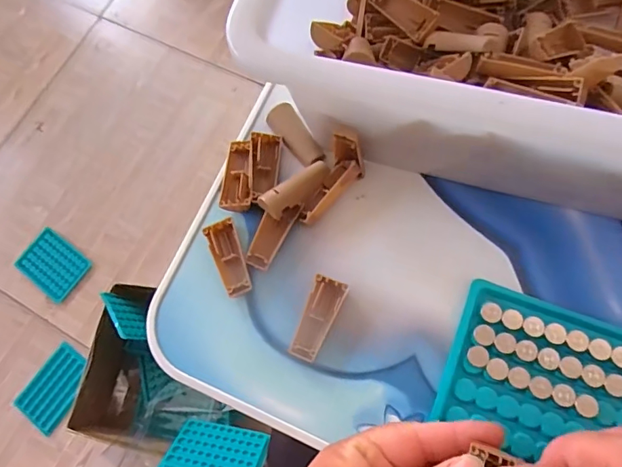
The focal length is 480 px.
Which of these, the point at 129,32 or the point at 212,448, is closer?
the point at 212,448

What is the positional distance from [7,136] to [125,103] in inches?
10.76

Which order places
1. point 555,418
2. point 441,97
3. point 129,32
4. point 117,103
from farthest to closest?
point 129,32 > point 117,103 > point 555,418 > point 441,97

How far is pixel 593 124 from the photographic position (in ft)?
0.684

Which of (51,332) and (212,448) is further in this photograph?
(51,332)

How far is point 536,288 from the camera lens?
11.16 inches

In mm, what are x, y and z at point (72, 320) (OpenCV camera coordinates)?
(-444, 163, 894)

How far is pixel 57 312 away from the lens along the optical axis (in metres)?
0.913

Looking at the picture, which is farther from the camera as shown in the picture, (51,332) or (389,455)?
(51,332)

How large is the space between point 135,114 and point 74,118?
0.147 meters

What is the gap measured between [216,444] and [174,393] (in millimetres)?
116

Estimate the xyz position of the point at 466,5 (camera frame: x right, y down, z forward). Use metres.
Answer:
(0.103, -0.150, 0.315)

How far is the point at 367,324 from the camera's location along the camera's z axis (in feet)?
0.939

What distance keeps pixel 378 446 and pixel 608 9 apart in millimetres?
320

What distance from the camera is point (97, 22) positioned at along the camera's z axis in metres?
1.151

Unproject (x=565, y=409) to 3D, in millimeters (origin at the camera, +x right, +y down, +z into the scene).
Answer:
(135, 93, 252)

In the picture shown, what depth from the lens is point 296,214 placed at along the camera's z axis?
30.6 centimetres

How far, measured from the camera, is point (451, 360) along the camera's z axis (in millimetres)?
268

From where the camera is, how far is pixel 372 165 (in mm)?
319

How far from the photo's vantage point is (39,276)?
0.929 metres

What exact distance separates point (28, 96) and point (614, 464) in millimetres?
1260

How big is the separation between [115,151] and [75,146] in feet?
0.289

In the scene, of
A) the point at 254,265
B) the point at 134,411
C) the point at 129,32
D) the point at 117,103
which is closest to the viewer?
the point at 254,265
